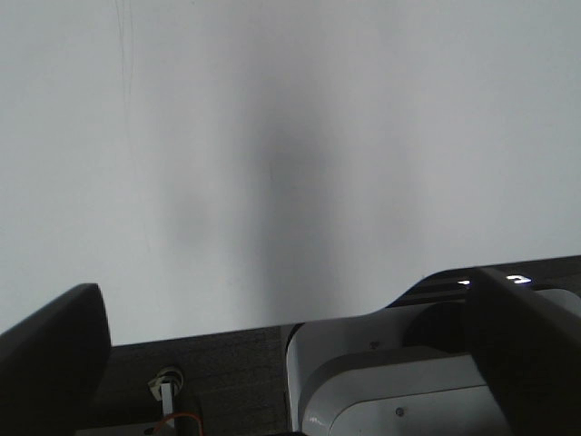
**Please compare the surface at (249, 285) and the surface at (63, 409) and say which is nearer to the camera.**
surface at (63, 409)

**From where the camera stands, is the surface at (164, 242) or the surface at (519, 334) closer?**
surface at (519, 334)

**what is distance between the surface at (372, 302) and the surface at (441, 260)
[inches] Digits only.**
2.1

